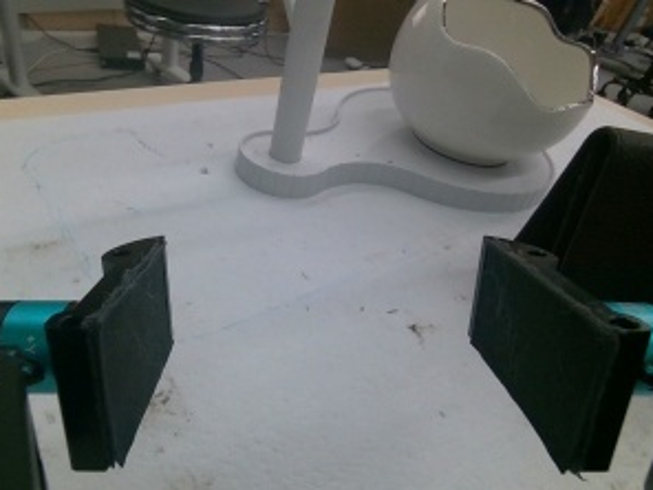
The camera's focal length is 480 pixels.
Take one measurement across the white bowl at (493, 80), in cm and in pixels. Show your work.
Actual span ≈ 13.6 cm
Edges: (391, 82), (594, 82)
Apparent span = 594 − 391 = 203 px
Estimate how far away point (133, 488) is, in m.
0.149
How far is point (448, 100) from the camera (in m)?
0.291
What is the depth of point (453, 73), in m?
0.281
